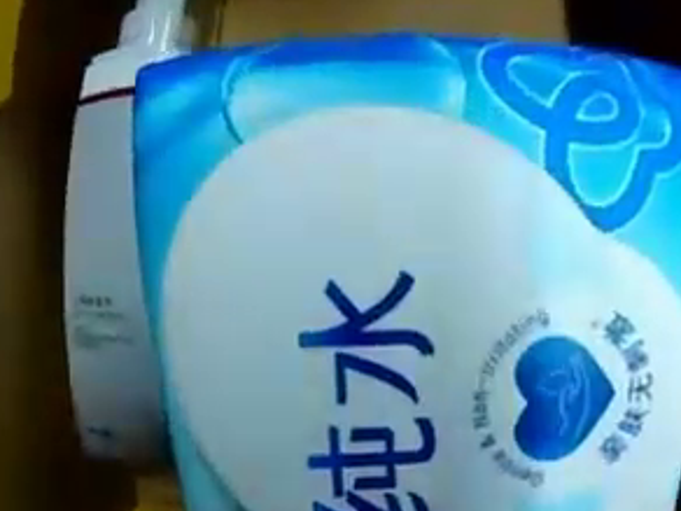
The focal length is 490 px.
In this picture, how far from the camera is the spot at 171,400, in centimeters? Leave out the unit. 6.1
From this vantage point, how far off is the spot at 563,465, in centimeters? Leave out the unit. 5.5
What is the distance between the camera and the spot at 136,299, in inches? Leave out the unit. 3.5
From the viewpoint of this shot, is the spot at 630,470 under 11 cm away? yes
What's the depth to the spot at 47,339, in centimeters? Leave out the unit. 9.2
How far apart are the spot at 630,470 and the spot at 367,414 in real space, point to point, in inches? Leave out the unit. 1.5
